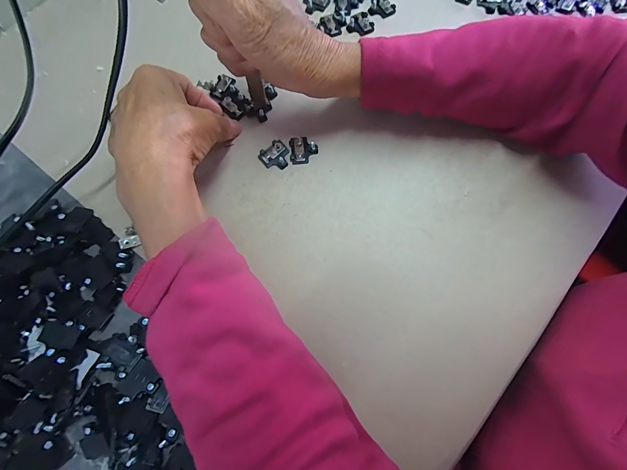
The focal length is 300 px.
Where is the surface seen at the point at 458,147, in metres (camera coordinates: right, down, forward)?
(0.127, -0.076, 0.266)

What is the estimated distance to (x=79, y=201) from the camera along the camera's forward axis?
0.261 metres

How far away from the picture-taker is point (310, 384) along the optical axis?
0.615 feet

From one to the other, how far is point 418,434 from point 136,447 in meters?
0.197

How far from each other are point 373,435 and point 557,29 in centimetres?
30.3

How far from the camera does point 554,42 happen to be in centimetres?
20.2

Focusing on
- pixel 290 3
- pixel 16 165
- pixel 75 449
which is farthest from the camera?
pixel 16 165

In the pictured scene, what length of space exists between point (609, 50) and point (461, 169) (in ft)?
0.363

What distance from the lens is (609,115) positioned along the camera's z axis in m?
0.193

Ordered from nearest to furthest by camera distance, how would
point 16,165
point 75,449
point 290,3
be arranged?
point 290,3
point 75,449
point 16,165

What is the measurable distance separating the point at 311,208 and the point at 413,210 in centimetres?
8.6

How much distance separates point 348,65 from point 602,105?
164 mm

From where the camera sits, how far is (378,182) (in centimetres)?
26.2

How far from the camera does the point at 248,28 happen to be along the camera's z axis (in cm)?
18.3

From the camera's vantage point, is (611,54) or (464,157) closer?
(611,54)

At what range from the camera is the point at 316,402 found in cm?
18.4

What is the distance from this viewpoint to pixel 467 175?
0.852ft

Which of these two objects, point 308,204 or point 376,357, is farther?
point 308,204

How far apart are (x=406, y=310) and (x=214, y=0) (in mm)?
244

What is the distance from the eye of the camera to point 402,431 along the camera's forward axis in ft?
0.701

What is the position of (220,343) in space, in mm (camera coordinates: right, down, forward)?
(-48, 57, 158)

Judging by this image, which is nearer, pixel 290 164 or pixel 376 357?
pixel 376 357

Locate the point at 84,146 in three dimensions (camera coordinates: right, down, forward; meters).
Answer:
(-0.205, -0.080, 0.273)
